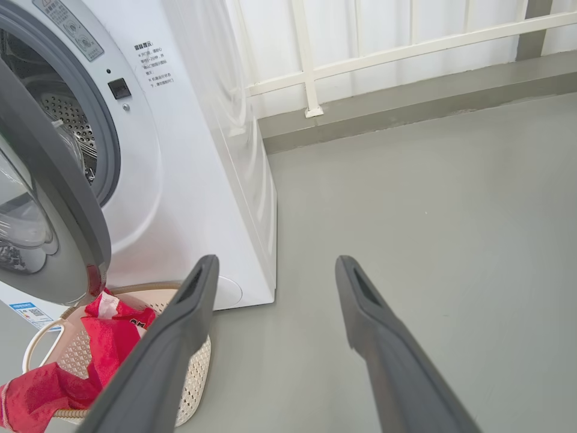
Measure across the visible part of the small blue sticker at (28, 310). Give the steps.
Real size ~ 8.0 cm
Endpoints: (18, 303), (46, 324)
Size in pixels = sqrt((46 - 18)**2 + (324 - 303)**2) = 35 px
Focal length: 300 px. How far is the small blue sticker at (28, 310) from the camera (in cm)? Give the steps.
Depth = focal length * real size / size in pixels = 300 * 8.0 / 35 = 68.6 cm
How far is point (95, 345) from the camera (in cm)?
52.6
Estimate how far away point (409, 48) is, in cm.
115.5
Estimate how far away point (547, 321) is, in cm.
48.4
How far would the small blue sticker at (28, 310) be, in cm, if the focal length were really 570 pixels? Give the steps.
Depth = focal length * real size / size in pixels = 570 * 8.0 / 35 = 130.3 cm
